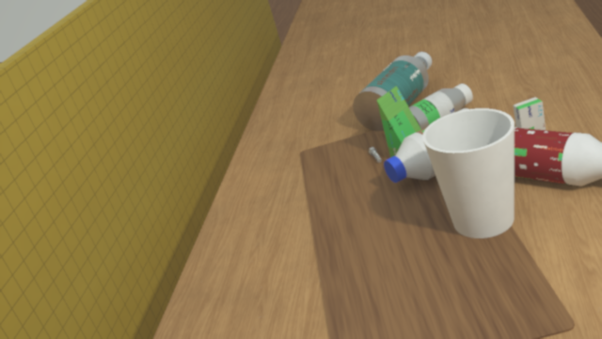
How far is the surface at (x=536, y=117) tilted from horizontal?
90 deg
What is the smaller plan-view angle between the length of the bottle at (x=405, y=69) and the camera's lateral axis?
56 deg
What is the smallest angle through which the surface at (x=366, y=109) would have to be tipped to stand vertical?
0 deg
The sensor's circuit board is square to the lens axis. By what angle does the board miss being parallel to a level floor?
63 deg
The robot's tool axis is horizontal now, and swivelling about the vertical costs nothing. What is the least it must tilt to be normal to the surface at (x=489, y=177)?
7 deg
